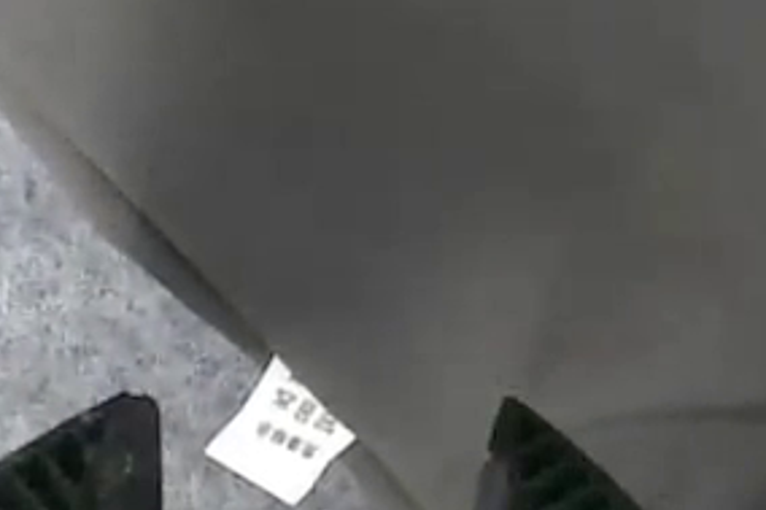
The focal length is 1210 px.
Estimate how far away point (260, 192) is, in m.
0.133
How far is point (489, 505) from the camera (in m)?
0.121
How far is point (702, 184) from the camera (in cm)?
13.2
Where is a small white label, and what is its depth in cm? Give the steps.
Position in the image: (284, 438)
Endpoints: (248, 479), (315, 398)
Span in pixels = √((315 - 248)² + (479 - 398)²) = 105 px
Real span ≈ 1.2 cm
Depth = focal length × real span / span in pixels = 1210 × 1.2 / 105 = 13.8 cm
